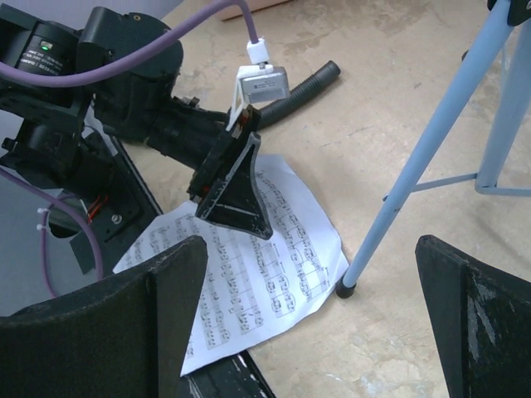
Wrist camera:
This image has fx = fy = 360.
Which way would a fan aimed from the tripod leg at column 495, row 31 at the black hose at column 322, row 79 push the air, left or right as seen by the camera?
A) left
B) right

A

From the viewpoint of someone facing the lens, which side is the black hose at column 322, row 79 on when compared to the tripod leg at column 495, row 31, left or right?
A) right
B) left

A

